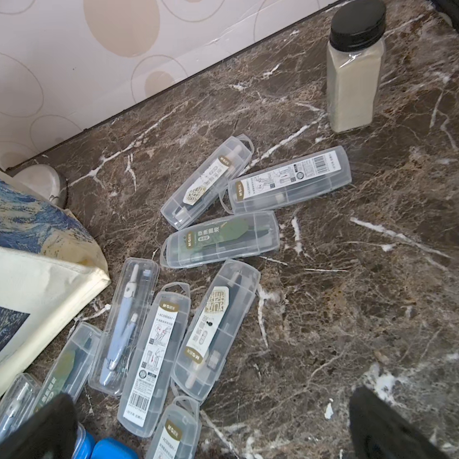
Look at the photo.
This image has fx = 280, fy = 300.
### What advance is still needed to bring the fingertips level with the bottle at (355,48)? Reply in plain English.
Roughly 22.0 centimetres ahead of the tips.

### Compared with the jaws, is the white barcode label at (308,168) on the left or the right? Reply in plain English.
Looks like right.

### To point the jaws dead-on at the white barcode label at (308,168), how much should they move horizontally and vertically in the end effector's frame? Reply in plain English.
Move the gripper 10.0 centimetres right and 2.4 centimetres up.

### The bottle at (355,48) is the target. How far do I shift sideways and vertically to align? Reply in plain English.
That's 12.0 centimetres right and 12.2 centimetres up.

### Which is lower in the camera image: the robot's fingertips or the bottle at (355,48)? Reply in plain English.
In the camera image, the robot's fingertips appear lower than the bottle at (355,48).

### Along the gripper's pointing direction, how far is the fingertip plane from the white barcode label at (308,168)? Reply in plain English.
Close to 23.6 centimetres.

